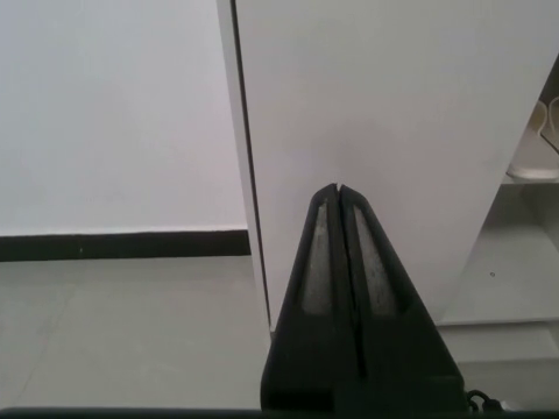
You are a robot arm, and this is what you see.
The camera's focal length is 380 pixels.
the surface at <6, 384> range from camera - 70 cm
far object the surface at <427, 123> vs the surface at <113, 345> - The surface at <113, 345>
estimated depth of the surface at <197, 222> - 83 cm
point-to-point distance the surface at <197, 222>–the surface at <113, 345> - 28 cm
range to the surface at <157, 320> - 77 cm
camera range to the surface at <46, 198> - 79 cm
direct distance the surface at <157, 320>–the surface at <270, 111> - 60 cm
